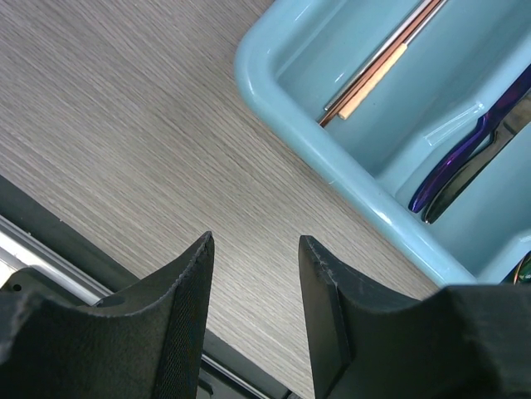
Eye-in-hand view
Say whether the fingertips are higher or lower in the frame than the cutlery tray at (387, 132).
In the frame, the fingertips appear lower than the cutlery tray at (387, 132).
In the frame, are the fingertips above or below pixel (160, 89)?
In the frame, the fingertips are below pixel (160, 89).
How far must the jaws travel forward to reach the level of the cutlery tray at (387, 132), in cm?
About 14.0cm, forward only.
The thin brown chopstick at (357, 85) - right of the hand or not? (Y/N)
Y
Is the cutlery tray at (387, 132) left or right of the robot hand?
Going by the photo, right.
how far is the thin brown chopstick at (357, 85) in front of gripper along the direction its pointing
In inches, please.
About 6.5in, forward only.
